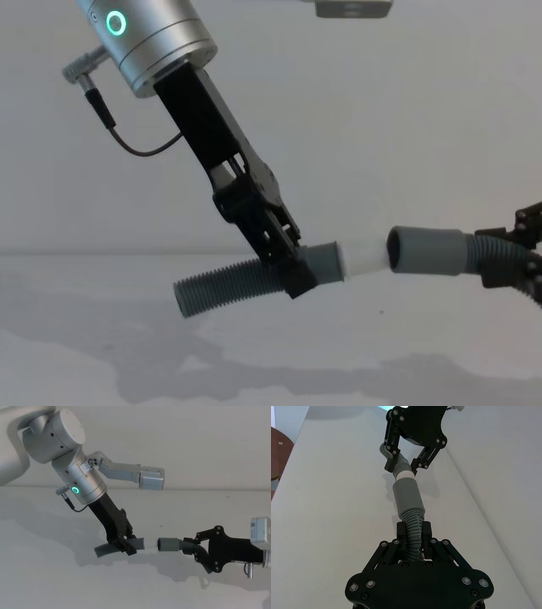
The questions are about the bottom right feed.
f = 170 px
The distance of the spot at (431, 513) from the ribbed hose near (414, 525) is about 0.246 m.
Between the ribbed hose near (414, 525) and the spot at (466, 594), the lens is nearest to the spot at (466, 594).
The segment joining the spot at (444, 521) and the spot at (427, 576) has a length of 0.299 m.
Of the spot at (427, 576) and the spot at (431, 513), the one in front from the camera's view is the spot at (427, 576).
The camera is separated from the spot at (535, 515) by 0.410 m.
